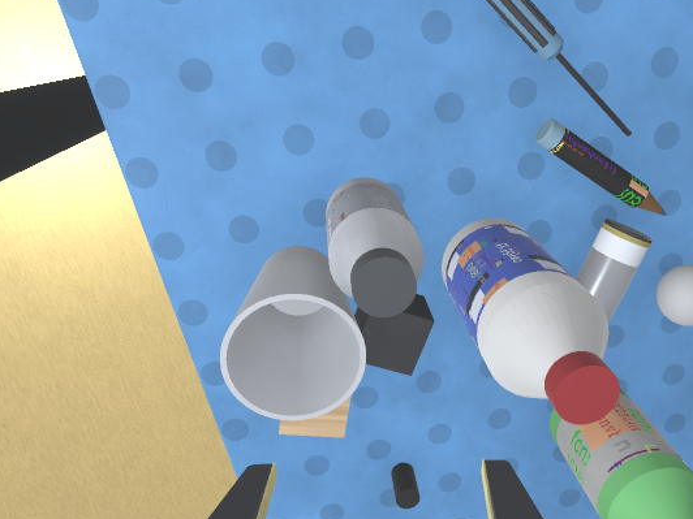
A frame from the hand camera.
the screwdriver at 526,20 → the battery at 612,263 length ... 6.3 inches
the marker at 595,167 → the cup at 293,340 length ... 8.6 inches
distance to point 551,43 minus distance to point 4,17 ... -30.8 inches
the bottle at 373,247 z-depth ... 11.6 inches
